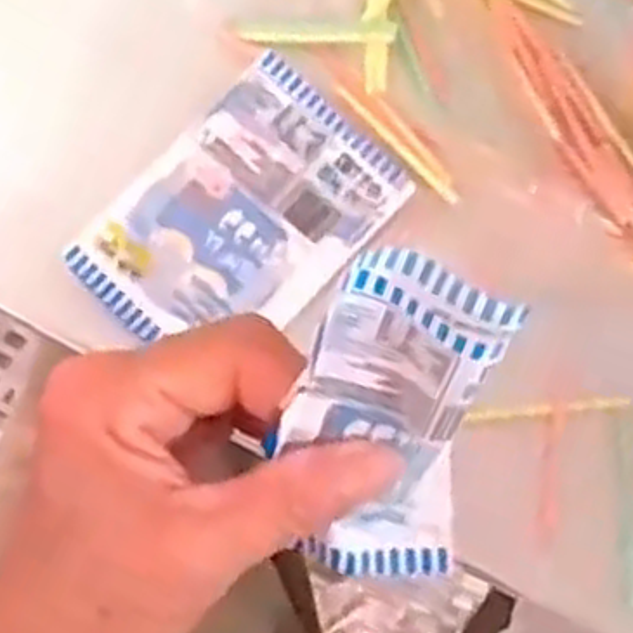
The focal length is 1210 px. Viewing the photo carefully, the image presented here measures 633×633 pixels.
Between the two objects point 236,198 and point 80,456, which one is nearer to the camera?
point 80,456

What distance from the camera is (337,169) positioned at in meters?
0.423

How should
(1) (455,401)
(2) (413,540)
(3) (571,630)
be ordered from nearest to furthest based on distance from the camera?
(1) (455,401), (2) (413,540), (3) (571,630)

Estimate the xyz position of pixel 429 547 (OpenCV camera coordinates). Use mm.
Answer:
(30, 61, 333)

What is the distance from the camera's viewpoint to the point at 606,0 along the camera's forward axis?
439 millimetres

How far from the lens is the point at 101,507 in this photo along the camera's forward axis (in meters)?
0.297

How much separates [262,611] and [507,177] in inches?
10.54

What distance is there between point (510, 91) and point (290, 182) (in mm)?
85

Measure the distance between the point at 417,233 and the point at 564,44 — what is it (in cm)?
9.0

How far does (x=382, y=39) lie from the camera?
1.395ft

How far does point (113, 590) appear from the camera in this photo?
0.296 metres

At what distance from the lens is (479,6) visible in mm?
435

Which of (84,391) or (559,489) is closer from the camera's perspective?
(84,391)

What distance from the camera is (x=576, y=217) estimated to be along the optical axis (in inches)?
16.33

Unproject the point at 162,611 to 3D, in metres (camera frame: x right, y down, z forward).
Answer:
(-0.038, 0.071, 0.299)

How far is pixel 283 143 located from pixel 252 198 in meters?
0.023

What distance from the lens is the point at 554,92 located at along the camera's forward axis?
0.430m

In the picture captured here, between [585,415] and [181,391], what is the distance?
16.3 centimetres

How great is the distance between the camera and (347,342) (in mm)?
284

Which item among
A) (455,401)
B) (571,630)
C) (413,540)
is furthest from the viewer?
(571,630)

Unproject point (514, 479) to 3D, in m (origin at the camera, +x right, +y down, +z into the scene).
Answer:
(0.065, 0.054, 0.414)

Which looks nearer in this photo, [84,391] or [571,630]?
[84,391]

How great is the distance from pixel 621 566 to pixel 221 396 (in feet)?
0.555
